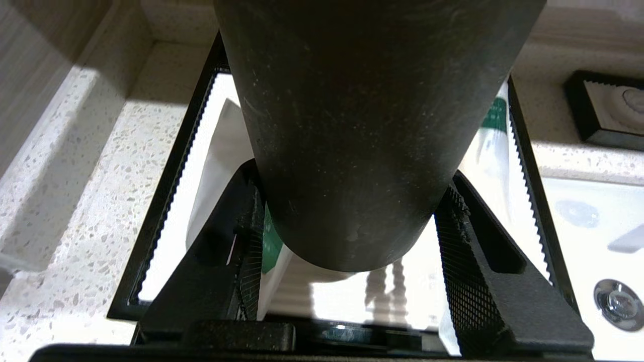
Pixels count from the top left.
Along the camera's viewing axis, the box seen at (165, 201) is 0.17 meters out.
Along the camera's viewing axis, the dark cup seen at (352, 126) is 0.08 meters out.
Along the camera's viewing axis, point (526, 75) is 0.33 meters out.
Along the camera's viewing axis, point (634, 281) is 0.39 meters out.
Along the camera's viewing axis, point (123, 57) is 0.27 meters out.
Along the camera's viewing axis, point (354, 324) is 0.14 meters out.
